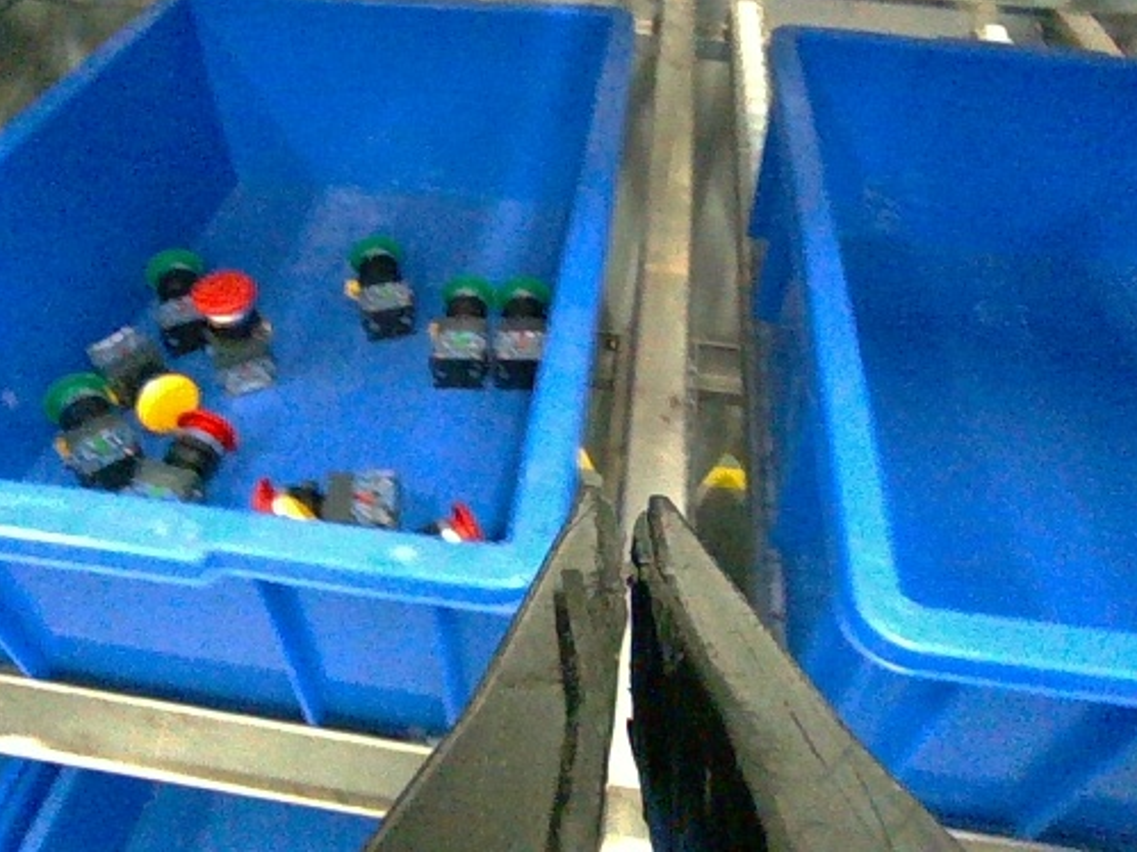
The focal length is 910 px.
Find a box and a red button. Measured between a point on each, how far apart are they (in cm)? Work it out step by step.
Box: at (1015, 272), depth ~ 73.0 cm
Red button: at (219, 295), depth ~ 60.8 cm
Gap across the image ~ 59.8 cm
Depth gap = 73.0 - 60.8 = 12.2 cm
Total distance = sqrt(gap across the image**2 + depth gap**2) = sqrt(59.8**2 + 12.2**2) = 61.0 cm
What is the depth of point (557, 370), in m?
0.38
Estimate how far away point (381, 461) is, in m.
0.56
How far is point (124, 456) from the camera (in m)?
0.51
